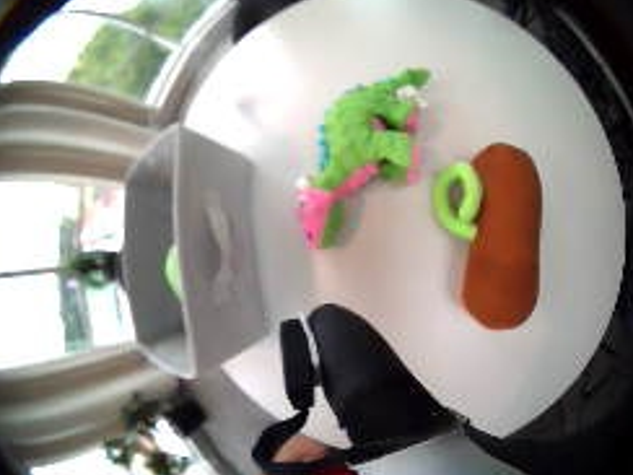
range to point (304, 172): 30.8 centimetres.
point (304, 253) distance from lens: 30.5 centimetres.
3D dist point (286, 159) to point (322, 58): 21.4 centimetres.
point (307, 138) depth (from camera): 30.7 centimetres.
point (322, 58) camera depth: 29.5 centimetres.
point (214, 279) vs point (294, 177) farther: Point (294, 177).
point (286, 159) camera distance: 32.1 centimetres.
